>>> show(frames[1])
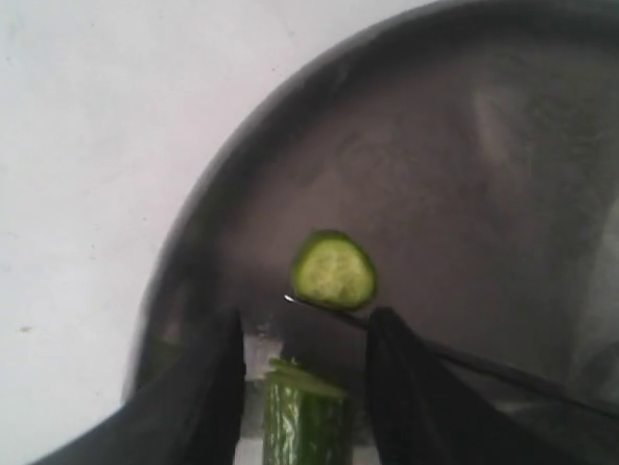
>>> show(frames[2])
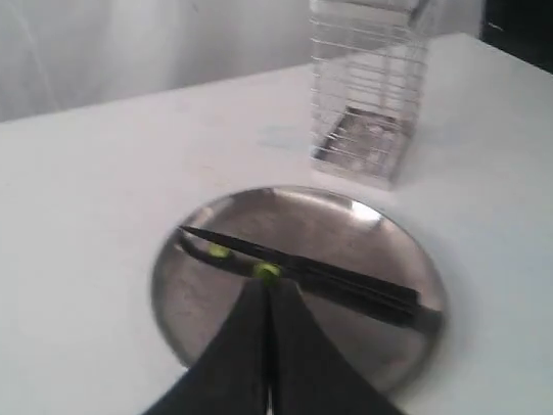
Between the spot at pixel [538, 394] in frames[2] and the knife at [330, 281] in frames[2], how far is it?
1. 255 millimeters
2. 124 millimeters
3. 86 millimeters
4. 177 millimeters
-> 4. 177 millimeters
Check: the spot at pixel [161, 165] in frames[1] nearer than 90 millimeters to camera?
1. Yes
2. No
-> 2. No
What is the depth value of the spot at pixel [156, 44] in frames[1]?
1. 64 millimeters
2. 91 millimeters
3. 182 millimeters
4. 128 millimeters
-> 3. 182 millimeters
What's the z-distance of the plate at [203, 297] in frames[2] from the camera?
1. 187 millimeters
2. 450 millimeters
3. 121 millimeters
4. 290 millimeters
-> 2. 450 millimeters
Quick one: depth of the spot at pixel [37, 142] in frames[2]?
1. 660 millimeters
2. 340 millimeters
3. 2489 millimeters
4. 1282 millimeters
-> 1. 660 millimeters
